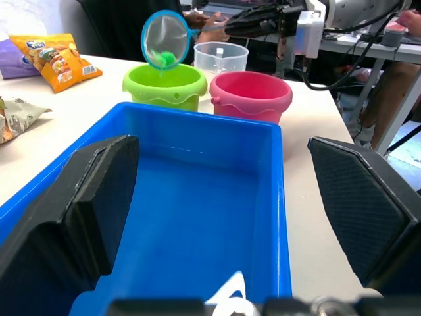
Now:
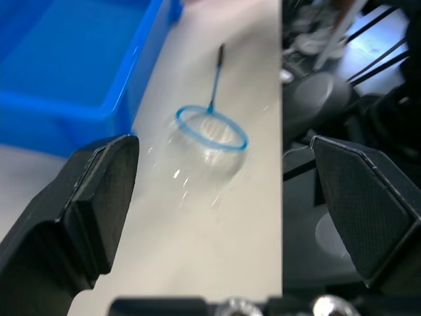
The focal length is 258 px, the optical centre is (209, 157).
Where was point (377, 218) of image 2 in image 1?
on the gripper
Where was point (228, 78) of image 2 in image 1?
hidden
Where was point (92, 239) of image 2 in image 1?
on the gripper
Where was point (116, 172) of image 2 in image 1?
on the gripper
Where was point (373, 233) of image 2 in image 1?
on the gripper
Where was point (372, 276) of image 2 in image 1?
on the gripper
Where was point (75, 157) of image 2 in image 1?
on the gripper
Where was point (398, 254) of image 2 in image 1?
on the gripper
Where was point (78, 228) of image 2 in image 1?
on the gripper
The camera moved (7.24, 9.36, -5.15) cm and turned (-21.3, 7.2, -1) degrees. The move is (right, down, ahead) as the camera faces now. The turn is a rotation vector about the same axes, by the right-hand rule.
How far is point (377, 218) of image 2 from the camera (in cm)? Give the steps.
Match in image 1: it moves with the camera, so can't triangulate
Estimated depth ≈ 6.4 cm
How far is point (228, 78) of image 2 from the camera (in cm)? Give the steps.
Match in image 1: hidden, so can't triangulate
Estimated depth ≈ 31.8 cm
